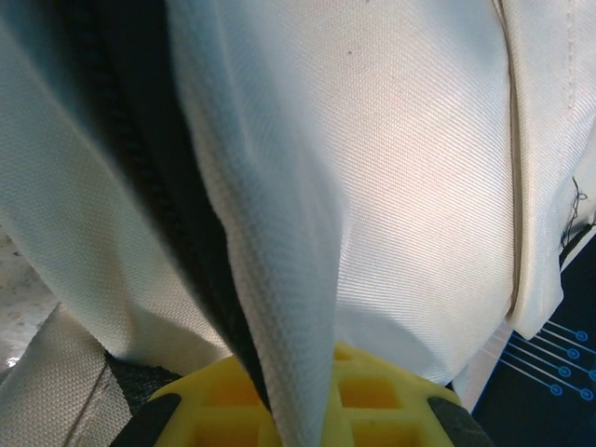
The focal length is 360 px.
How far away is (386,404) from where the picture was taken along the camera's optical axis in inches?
2.64

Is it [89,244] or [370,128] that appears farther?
[370,128]

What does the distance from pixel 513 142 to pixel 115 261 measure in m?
0.141

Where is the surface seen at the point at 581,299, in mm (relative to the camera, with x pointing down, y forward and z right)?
(147, 691, 546)

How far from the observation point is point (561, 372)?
655mm

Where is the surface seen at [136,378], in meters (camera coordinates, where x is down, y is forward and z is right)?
(0.041, 0.095, -0.043)

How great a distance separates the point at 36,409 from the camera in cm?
8.6

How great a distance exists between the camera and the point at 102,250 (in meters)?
0.090

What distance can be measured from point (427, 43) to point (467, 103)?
0.025m

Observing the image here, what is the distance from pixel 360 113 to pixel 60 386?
11.1cm

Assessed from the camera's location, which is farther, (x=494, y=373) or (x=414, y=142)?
(x=494, y=373)

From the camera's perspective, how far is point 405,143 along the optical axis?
121mm

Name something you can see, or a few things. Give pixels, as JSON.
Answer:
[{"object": "dark zipper band", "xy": [159, 205]}]

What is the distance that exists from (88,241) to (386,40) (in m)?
0.102

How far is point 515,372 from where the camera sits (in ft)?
2.260

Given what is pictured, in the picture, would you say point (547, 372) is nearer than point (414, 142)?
No

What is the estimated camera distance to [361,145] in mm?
116

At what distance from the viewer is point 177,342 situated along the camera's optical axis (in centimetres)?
10.0
